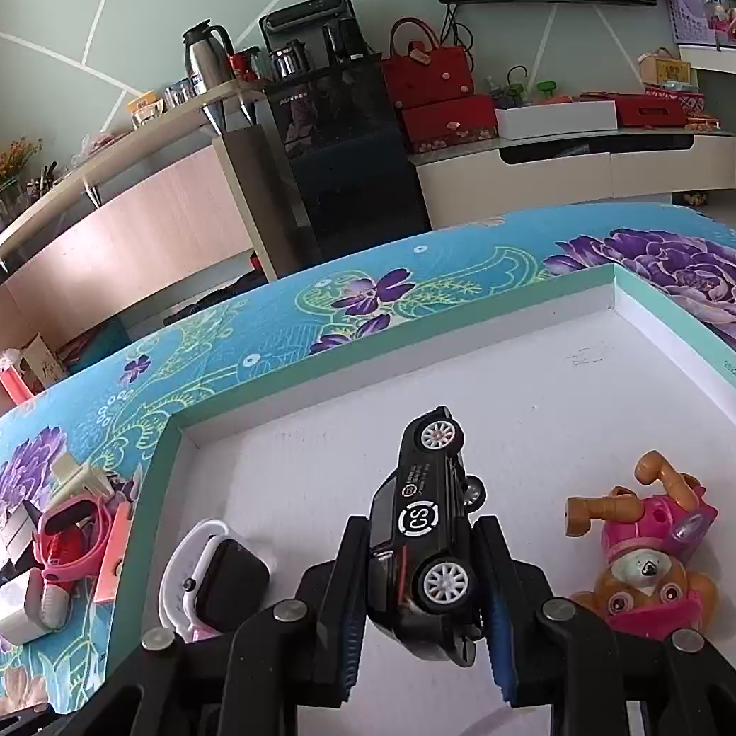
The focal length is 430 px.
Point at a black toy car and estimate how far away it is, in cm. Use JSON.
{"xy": [421, 578], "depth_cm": 9.0}
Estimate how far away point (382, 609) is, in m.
0.09
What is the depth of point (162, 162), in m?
1.19
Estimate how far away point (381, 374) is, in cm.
24.8
